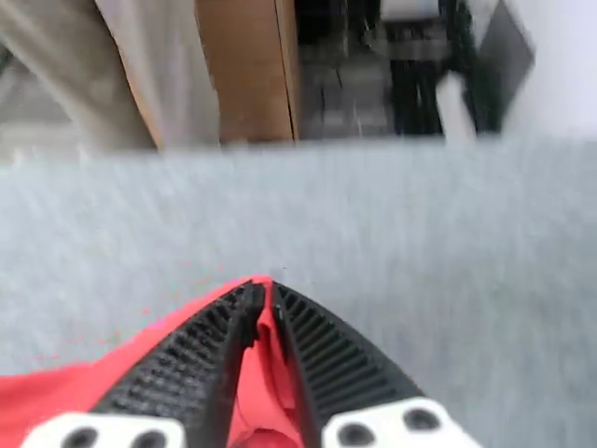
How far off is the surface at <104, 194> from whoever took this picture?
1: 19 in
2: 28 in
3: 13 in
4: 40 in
1
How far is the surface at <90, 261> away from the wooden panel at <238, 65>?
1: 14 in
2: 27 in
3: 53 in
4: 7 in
2
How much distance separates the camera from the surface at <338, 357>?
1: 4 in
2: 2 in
1
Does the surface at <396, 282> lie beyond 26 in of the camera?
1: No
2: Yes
1
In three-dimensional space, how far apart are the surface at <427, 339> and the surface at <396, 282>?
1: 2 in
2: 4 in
1
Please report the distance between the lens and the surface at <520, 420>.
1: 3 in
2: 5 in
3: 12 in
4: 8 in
3
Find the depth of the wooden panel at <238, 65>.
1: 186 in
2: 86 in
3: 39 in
3
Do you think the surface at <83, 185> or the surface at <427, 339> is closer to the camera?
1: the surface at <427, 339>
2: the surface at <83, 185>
1
